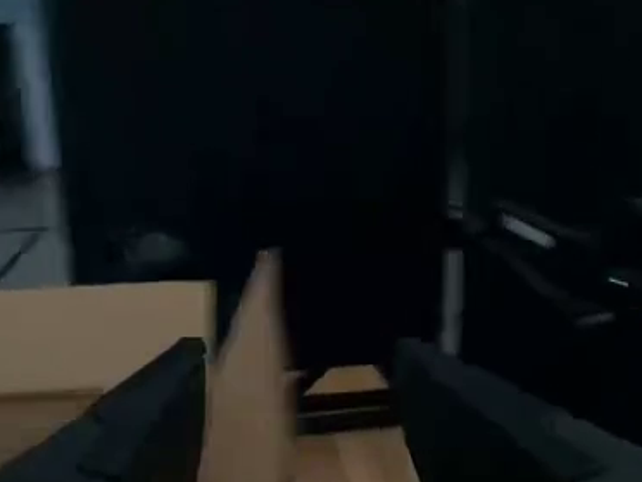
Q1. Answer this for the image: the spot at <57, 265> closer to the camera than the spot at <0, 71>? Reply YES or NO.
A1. YES

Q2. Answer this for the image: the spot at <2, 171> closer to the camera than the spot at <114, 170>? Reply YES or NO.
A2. NO

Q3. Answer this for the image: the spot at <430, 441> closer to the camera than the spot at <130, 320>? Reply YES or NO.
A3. YES

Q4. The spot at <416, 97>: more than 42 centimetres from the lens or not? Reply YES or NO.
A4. YES

